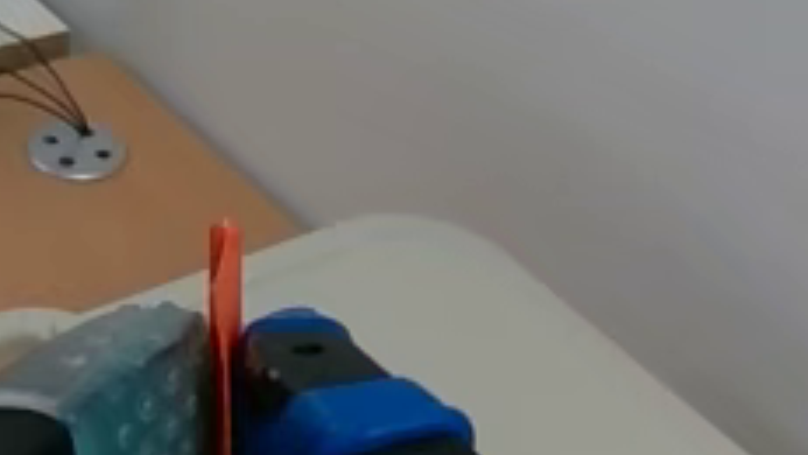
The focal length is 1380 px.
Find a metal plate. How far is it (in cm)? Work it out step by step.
Position in the image: (68, 155)
Endpoints: (29, 144), (125, 160)
Size in pixels = √((125 − 29)² + (160 − 144)²) = 97 px
Physical size ≈ 7.4 cm
Distance from the camera = focal length × physical size ÷ size in pixels = 1380 × 7.4 ÷ 97 = 105.3 cm
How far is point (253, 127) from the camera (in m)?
1.039
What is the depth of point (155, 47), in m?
1.102
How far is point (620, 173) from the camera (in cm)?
79.1
